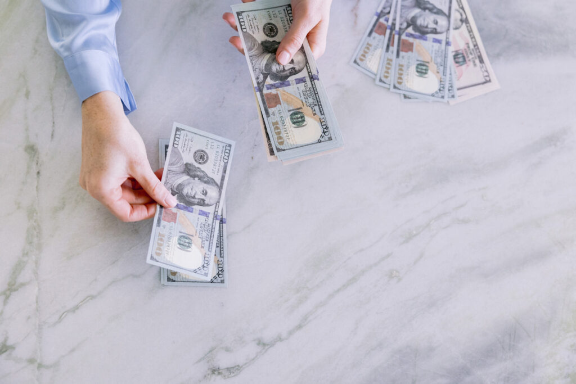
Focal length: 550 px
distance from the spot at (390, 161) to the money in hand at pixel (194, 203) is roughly 0.230 m
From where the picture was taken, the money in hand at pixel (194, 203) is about 0.590 m away.
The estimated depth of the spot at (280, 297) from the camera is 0.609 m.
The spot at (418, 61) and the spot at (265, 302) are 0.333 m apart.
